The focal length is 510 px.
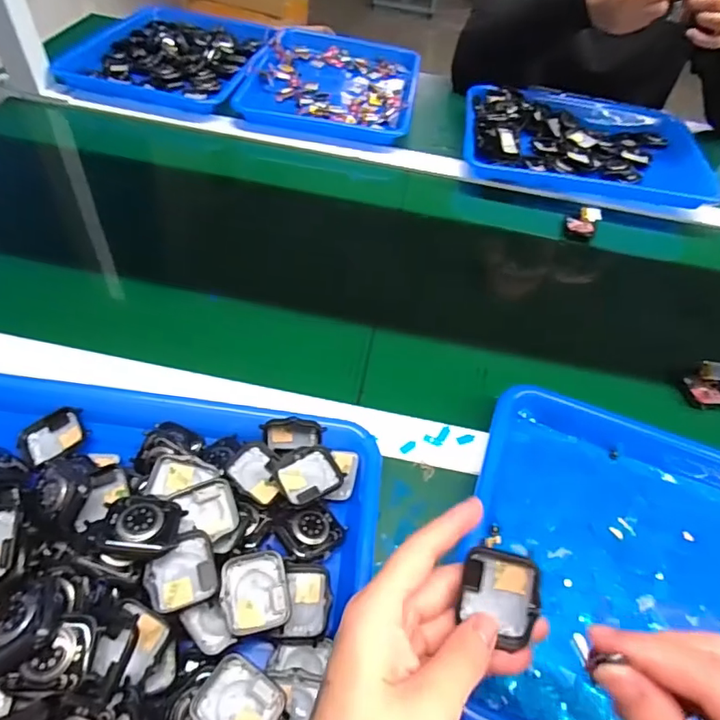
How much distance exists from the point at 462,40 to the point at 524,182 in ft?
1.09

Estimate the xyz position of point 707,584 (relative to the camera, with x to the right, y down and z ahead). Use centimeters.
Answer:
(24.7, 16.0, 36.3)

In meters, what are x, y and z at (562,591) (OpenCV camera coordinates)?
(0.138, 0.158, 0.347)

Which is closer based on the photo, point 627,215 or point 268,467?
point 268,467

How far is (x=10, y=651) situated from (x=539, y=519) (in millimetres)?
331

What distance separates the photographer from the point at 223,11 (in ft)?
5.21

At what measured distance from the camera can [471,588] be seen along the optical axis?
26.0 cm

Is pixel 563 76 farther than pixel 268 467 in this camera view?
Yes

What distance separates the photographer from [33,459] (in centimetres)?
36.1

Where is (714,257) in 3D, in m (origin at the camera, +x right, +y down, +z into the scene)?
(0.452, -0.131, 0.651)

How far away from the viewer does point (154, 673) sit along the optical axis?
11.17 inches

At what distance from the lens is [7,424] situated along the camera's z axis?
405 mm

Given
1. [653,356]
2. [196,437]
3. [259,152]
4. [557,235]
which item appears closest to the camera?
[196,437]

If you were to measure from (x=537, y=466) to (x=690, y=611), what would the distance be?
13.4cm

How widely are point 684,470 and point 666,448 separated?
21mm

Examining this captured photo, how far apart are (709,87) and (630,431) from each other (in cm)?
71.6

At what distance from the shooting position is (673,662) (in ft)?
0.65

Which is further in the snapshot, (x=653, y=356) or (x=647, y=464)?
(x=653, y=356)

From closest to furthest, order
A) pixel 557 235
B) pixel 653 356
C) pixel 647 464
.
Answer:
pixel 647 464, pixel 557 235, pixel 653 356

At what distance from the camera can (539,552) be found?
0.36 metres

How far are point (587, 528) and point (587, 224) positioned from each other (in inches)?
15.60

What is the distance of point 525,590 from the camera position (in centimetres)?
25.4

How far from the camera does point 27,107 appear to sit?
703 mm
